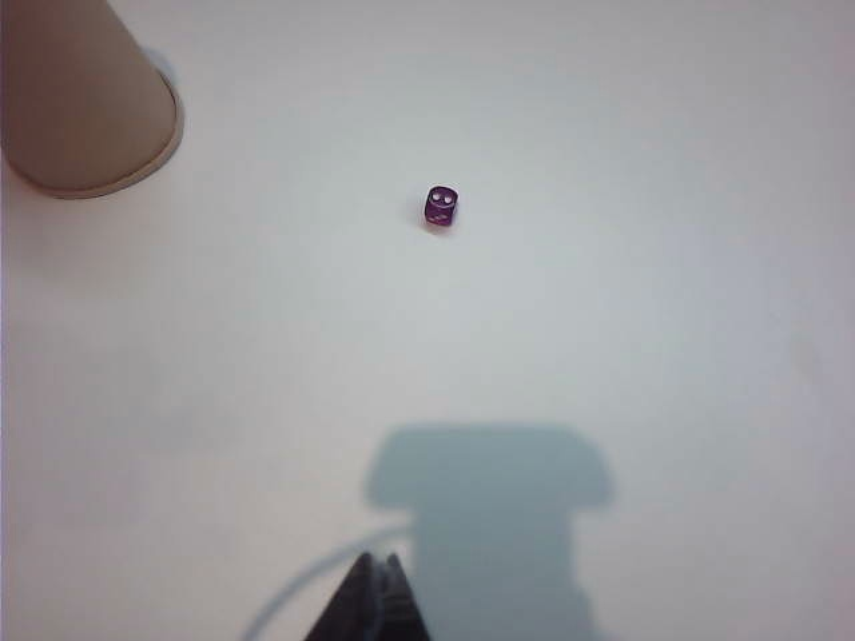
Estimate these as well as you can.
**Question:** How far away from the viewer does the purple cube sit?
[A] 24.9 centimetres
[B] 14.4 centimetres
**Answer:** A

